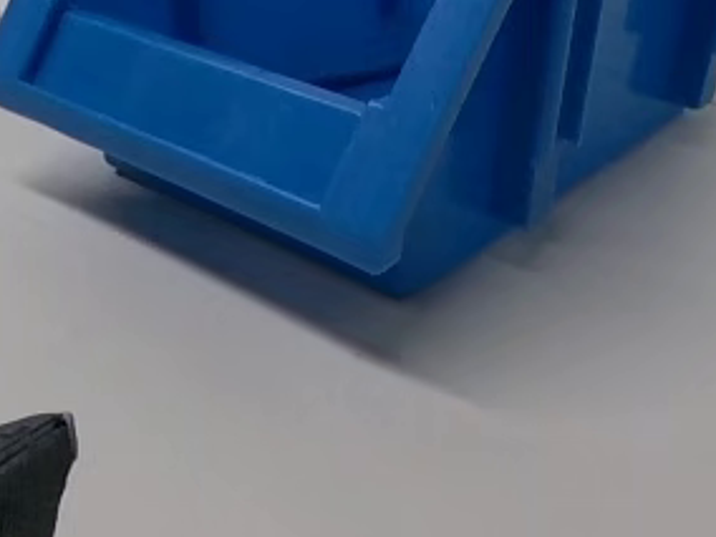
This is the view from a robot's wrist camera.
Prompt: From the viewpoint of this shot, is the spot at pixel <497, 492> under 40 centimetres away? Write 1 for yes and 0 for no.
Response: 1

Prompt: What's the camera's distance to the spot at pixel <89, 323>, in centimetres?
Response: 21.1 centimetres

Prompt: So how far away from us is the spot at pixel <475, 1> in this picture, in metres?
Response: 0.181 metres

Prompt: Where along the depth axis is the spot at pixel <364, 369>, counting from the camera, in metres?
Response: 0.201 metres

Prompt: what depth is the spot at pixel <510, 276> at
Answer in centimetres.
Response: 23.1 centimetres

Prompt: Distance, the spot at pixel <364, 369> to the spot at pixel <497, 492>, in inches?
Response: 1.7 inches

